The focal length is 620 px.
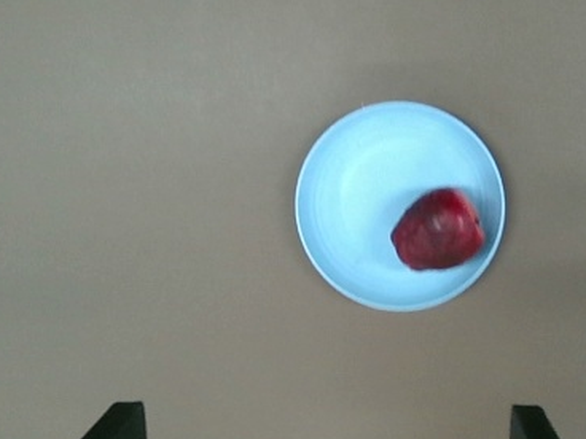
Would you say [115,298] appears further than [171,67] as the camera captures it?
Yes

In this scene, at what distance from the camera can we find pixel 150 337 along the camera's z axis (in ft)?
2.226

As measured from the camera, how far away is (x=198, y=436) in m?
0.684

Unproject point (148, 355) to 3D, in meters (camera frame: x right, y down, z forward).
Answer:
(-0.151, 0.145, 0.682)

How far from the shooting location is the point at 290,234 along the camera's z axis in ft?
2.061

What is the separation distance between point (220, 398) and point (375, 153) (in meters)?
0.308

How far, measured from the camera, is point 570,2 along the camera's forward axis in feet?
1.762

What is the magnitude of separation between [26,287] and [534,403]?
548mm

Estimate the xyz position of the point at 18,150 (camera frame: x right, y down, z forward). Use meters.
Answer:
(-0.284, -0.073, 0.677)

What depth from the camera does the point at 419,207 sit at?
54.1 cm

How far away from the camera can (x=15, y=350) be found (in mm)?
715

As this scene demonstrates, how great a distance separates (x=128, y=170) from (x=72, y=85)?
10.3 centimetres

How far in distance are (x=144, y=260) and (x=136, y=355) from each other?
0.347ft

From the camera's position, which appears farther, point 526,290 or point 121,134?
point 121,134

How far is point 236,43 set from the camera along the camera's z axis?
61.0 centimetres

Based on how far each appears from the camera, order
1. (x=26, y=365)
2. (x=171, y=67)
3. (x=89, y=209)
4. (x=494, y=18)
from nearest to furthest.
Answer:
(x=494, y=18), (x=171, y=67), (x=89, y=209), (x=26, y=365)

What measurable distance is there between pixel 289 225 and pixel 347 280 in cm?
8.2

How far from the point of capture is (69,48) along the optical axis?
2.126 ft

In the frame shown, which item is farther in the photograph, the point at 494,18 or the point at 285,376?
the point at 285,376

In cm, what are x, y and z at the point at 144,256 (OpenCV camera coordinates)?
(-15.3, 3.9, 66.6)

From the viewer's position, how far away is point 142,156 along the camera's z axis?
649 millimetres

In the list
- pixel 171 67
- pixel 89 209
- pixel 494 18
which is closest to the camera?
pixel 494 18

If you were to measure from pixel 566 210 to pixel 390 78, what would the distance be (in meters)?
0.211
